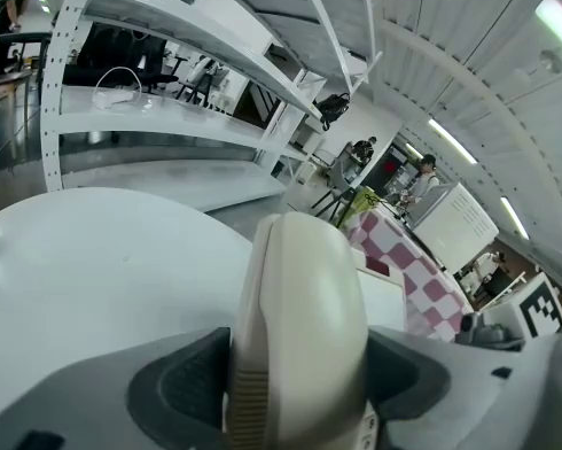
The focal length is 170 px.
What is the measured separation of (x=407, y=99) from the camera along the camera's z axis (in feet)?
9.279

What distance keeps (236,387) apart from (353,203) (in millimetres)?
2502

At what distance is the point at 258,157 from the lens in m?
2.144

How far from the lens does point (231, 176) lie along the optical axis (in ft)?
5.071

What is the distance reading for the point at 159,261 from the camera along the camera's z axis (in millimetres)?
170

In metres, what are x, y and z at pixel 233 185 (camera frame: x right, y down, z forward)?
(-0.402, -0.337, 1.436)

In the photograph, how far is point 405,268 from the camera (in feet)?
1.644

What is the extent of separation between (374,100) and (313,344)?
5871mm

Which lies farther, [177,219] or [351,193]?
[351,193]

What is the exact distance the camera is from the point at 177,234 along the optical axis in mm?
209

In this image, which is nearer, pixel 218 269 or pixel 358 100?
pixel 218 269

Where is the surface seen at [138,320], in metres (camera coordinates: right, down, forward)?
(-0.128, 0.081, 0.115)

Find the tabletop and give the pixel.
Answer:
[95, 269]

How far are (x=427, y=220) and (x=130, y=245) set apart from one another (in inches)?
31.75

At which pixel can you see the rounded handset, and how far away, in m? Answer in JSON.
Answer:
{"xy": [295, 349], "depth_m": 0.051}

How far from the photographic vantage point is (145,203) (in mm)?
216

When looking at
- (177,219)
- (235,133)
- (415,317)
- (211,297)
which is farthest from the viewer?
(235,133)

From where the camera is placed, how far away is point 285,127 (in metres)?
1.948

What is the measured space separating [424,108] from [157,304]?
483.9 cm
